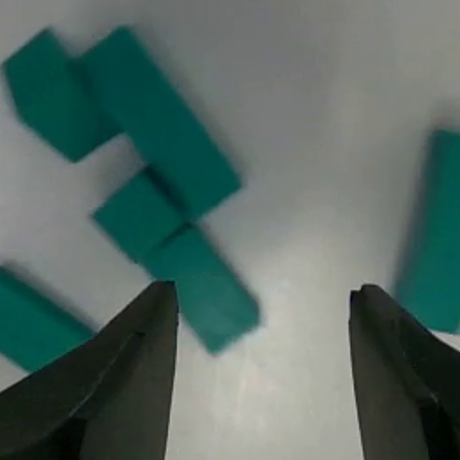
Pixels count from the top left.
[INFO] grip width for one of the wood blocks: 0.024m
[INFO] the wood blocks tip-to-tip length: 0.073m
